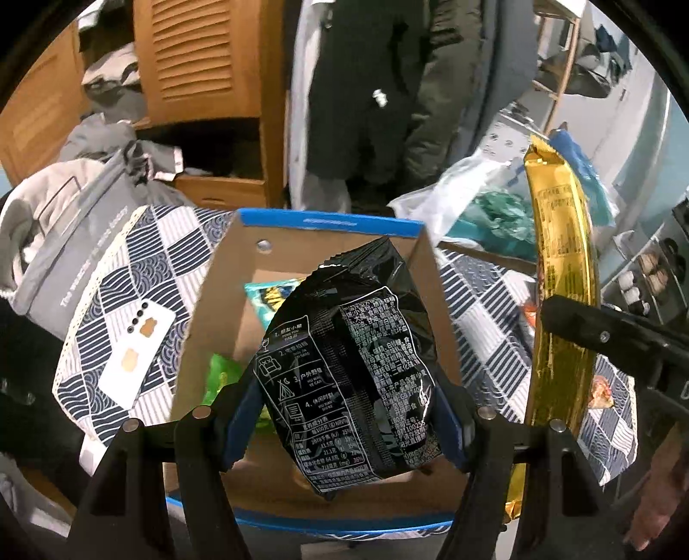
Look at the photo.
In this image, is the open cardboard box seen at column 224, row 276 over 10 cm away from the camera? Yes.
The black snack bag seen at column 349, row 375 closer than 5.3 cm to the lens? No.
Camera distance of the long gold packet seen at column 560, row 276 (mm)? I'd estimate 100 mm.
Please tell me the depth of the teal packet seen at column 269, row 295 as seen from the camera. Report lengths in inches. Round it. Its depth is about 12 in.
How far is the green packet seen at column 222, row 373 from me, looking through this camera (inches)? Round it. Close to 9 in.
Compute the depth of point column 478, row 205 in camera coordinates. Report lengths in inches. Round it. That's 18 in.
